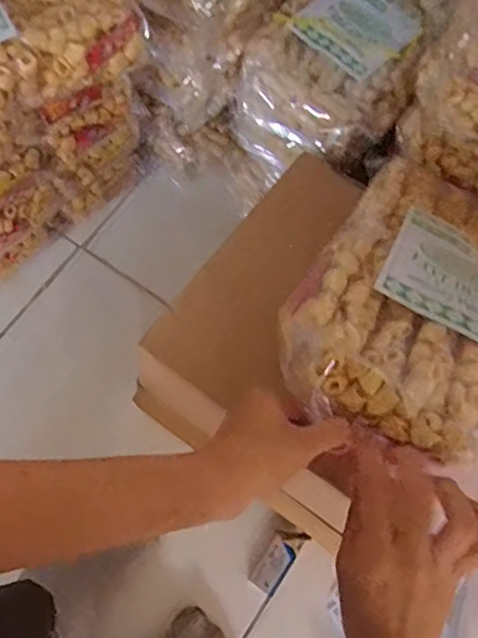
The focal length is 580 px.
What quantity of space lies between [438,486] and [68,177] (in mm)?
483

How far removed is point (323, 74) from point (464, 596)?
1.739 ft

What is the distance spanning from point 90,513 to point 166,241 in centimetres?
46.6

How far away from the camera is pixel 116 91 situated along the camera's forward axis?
57.0 cm

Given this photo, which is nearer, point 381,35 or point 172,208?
point 381,35

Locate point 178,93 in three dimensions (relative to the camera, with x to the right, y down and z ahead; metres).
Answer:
(-0.065, -0.242, 0.633)

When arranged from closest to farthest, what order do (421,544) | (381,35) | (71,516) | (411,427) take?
1. (71,516)
2. (421,544)
3. (411,427)
4. (381,35)

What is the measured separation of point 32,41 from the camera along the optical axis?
0.46m

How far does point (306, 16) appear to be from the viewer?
1.873 ft

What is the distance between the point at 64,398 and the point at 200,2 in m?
0.44

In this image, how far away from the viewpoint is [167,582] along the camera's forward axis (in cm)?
57.7

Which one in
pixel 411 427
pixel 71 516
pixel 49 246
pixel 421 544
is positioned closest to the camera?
pixel 71 516

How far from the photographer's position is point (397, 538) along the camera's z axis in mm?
325

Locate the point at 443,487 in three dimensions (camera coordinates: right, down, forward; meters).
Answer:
(0.114, 0.094, 0.325)

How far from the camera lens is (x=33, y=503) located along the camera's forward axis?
28.1 cm

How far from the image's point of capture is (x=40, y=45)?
1.496 ft

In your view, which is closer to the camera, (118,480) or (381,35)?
(118,480)

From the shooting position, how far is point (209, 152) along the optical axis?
719mm

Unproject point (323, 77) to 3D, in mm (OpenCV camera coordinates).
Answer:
(79, -225, 558)

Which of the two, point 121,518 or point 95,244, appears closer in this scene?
point 121,518

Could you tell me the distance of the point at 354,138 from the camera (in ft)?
1.84

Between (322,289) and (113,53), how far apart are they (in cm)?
27.5

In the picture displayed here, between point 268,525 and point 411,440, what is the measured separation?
28.3 centimetres
